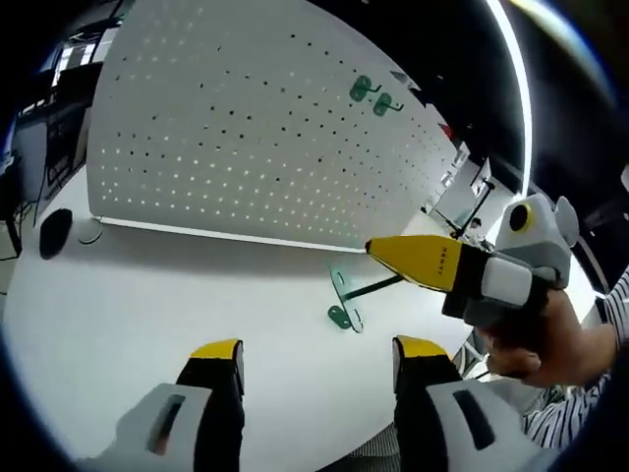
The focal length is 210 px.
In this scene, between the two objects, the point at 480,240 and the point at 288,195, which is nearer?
the point at 288,195

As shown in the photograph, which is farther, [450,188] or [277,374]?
[450,188]

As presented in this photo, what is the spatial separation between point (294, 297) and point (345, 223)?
0.200 meters

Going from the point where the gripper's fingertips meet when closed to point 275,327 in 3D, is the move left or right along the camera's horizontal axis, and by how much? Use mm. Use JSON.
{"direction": "left", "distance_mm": 53}

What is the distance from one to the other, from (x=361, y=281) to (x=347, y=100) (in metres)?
0.351

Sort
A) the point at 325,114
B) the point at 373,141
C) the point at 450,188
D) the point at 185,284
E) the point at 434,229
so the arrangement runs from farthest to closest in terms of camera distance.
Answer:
the point at 450,188, the point at 434,229, the point at 373,141, the point at 325,114, the point at 185,284

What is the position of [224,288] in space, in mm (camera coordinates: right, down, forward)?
(-129, 65, 268)

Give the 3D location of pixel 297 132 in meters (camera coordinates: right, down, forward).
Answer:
(-0.028, -0.157, 0.268)

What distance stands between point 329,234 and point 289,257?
0.106 meters

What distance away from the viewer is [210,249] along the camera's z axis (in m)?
0.308

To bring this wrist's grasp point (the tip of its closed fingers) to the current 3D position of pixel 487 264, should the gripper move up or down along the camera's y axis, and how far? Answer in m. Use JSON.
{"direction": "up", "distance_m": 0.039}

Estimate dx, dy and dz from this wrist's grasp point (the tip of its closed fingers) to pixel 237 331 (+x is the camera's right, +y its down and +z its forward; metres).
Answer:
(-0.096, 0.060, 0.104)

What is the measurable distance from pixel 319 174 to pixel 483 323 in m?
0.309

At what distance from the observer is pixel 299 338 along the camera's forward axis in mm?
264

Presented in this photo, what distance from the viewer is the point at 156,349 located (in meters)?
0.153

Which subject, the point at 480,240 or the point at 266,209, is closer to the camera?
the point at 266,209

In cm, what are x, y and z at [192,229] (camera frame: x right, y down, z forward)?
(-21.0, -2.2, 30.6)

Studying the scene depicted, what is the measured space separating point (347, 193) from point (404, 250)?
304 millimetres

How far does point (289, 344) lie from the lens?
0.250 m

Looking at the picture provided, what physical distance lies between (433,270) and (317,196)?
0.974ft

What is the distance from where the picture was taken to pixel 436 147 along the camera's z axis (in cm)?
38.3

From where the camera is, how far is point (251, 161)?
273 millimetres

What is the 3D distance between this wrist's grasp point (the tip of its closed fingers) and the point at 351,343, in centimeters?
21.0

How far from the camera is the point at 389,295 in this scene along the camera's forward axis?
1.474 feet

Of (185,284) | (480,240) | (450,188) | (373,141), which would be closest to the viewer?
(185,284)

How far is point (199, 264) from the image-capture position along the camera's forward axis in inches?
10.80

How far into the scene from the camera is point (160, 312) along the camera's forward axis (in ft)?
0.617
